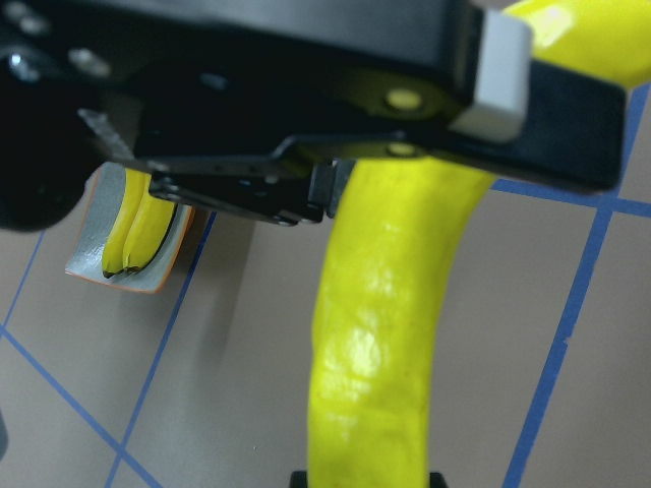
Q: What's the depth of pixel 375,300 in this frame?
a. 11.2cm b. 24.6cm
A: a. 11.2cm
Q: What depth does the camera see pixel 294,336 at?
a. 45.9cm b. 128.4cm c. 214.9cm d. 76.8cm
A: a. 45.9cm
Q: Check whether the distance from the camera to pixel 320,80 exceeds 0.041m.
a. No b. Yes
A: b. Yes
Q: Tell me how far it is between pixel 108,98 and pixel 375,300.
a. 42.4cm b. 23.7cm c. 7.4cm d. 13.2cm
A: c. 7.4cm
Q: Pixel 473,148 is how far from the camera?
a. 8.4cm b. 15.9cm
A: a. 8.4cm
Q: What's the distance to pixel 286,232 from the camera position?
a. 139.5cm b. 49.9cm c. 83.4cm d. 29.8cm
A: b. 49.9cm
